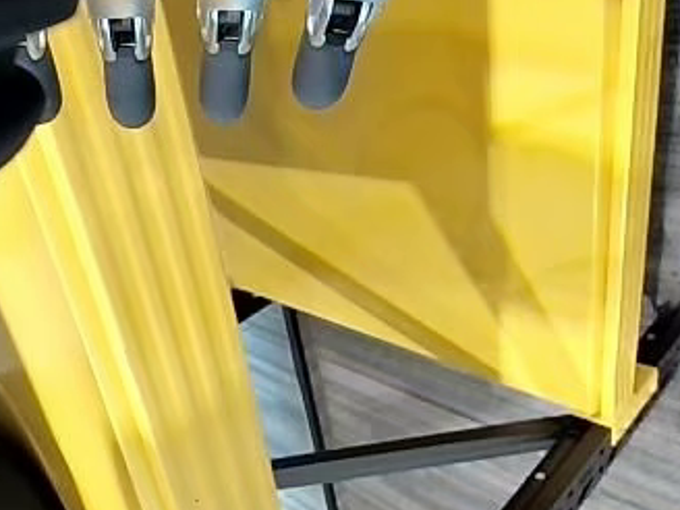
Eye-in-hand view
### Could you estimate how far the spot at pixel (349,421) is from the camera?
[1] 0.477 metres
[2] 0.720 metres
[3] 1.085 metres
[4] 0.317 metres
3

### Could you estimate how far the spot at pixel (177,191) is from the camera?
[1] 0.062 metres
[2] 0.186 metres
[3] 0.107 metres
2

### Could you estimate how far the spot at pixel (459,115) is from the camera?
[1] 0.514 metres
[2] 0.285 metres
1

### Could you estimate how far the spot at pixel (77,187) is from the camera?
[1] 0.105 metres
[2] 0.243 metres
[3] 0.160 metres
3

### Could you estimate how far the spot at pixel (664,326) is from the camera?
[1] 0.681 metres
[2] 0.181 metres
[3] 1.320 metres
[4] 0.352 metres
1

